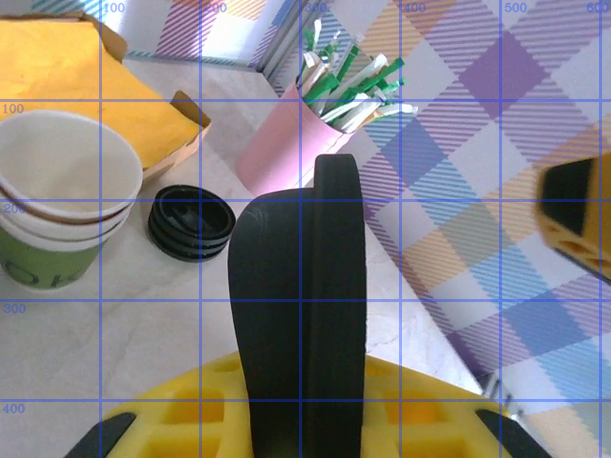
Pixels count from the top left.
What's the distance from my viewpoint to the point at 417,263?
Around 705 mm.
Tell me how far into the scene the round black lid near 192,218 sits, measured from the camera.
Around 421 mm.
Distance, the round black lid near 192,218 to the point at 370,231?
roughly 355 mm
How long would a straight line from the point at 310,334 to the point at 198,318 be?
The distance is about 357 mm.
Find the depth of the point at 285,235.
About 73 mm from the camera.
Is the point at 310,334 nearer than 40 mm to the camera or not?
no
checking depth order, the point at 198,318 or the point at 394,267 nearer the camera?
The point at 198,318, it seems.
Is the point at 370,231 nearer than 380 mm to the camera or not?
no
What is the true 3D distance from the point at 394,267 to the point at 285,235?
They're about 610 mm apart.
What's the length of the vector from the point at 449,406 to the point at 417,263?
Best guess: 672 mm.
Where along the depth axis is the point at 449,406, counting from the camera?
Maybe 63 mm.
